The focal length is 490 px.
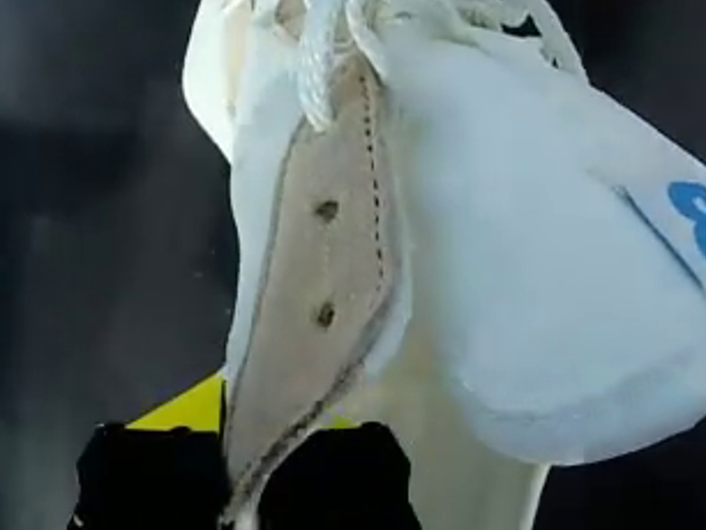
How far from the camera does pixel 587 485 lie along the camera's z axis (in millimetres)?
242

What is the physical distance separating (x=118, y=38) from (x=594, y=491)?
40.4 centimetres

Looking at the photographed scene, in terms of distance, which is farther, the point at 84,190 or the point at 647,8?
the point at 84,190

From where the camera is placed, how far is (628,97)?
21.5 cm

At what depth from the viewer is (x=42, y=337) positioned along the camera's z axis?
29.5 centimetres

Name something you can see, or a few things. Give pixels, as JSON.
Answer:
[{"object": "tongue", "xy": [598, 296]}]

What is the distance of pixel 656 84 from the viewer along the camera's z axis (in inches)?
8.29

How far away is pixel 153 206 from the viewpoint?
0.874ft

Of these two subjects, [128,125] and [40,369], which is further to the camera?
[40,369]

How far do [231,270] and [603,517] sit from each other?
27.4cm

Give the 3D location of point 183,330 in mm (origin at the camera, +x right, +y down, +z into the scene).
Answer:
(-97, 40, 272)

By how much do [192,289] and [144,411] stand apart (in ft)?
0.308

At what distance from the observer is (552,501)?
0.247m

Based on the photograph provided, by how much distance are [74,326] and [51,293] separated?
29mm

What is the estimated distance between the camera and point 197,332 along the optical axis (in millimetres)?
270

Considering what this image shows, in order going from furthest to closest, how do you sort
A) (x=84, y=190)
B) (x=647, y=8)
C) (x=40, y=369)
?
(x=40, y=369)
(x=84, y=190)
(x=647, y=8)

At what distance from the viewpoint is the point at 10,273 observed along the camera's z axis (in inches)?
11.63

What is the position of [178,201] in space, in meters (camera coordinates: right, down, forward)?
(-0.099, -0.035, 0.263)
